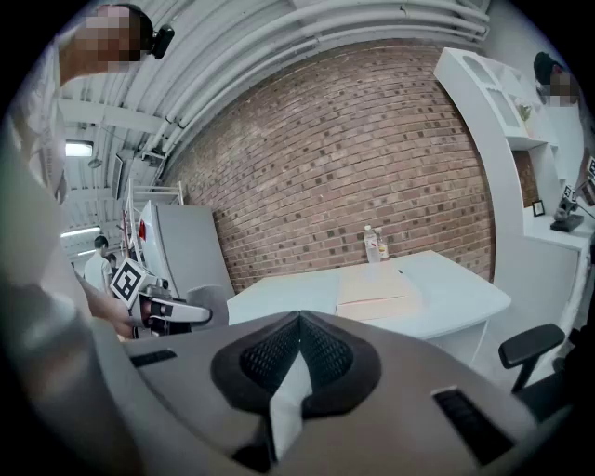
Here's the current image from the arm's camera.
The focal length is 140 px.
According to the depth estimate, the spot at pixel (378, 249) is seventy-four centimetres from the camera.
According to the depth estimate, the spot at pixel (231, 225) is one hundred twenty-one centimetres from the camera.
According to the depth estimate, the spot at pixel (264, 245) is one hundred ten centimetres from the camera.
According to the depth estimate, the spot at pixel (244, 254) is one hundred nineteen centimetres from the camera.
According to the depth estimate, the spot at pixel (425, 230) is sixty-eight centimetres from the camera.
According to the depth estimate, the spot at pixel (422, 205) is sixty-seven centimetres from the camera.
